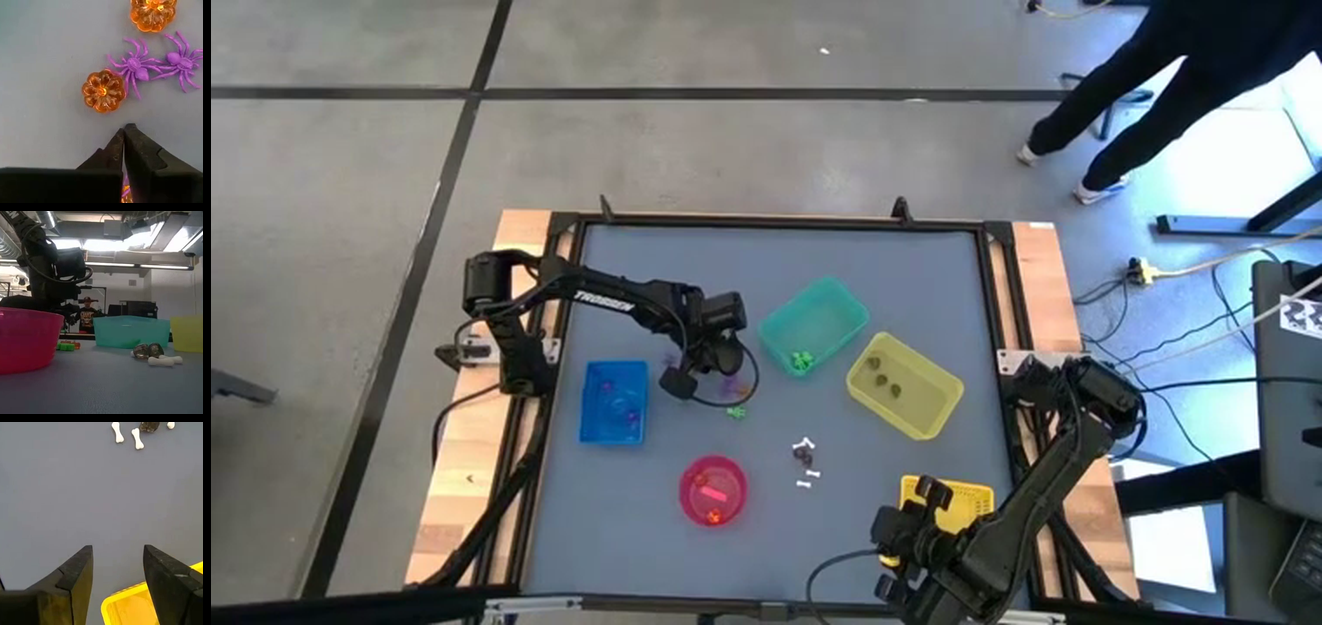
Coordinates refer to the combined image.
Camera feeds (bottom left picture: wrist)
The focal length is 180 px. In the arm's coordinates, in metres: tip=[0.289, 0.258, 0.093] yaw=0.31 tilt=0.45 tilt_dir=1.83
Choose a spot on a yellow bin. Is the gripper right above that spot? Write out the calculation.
Yellow bin: at (134, 609)
Where the gripper would land: (110, 548)
Error right in the picture ≈ 0.026 m
Error up in the picture ≈ -0.066 m
Picture right, in the arm's axes = (cos(yaw), sin(yaw)) = (cos(0.31), sin(0.31)) = (0.952, 0.305)
Picture up, in the arm's axes = (-sin(yaw), cos(yaw)) = (-0.305, 0.952)
Move = error right × picture right + error up × picture up = 0.026 × (0.952, 0.305) + (-0.066) × (-0.305, 0.952) = (0.045, -0.055) m
Target = tip + move = (0.289, 0.258) + (0.045, -0.055) = (0.334, 0.203) m
Length of the move = √(0.045² + (-0.055)²) = 0.071 m
Lined up (within 0.02 m)? 0.071 ≥ 0.02, so no
